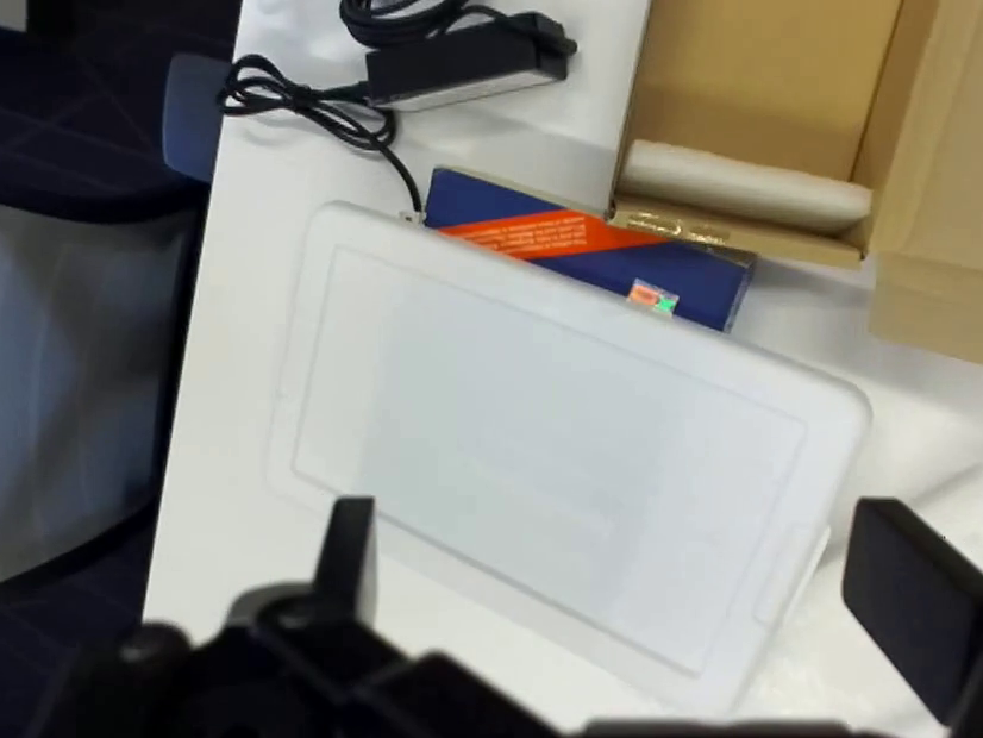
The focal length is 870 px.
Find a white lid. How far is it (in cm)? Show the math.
Location: (599, 456)
Endpoints: (285, 357), (810, 563)
Size in pixels = √((810 - 285)² + (563 - 357)²) = 564 px
True size ≈ 32.8 cm
Distance from the camera = focal length × true size / size in pixels = 870 × 32.8 / 564 = 50.6 cm
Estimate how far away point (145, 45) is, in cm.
157.8
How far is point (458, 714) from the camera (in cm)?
8.9
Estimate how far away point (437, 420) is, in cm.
51.9
